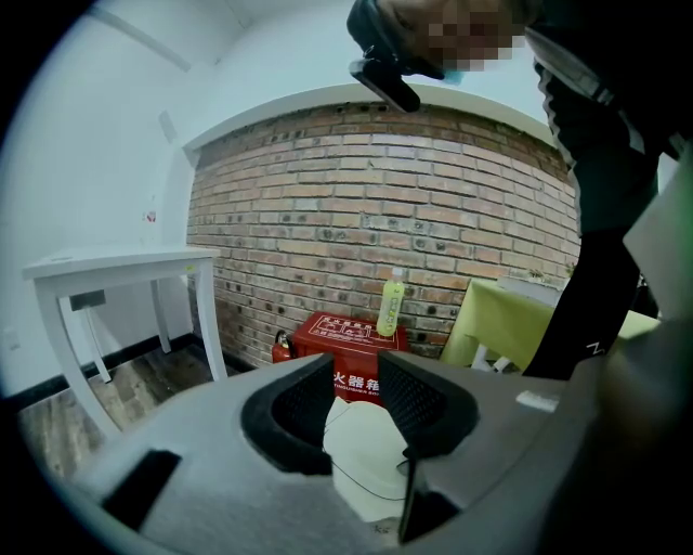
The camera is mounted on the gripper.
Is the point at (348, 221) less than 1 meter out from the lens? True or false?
true

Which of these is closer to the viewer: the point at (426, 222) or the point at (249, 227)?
the point at (426, 222)

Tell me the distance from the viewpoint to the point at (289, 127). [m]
0.592 meters

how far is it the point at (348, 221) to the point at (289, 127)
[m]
0.575 meters

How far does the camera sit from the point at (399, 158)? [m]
0.525 meters

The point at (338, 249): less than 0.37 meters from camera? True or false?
false

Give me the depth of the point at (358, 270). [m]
0.603 meters

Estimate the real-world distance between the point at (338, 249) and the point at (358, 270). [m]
0.110 meters

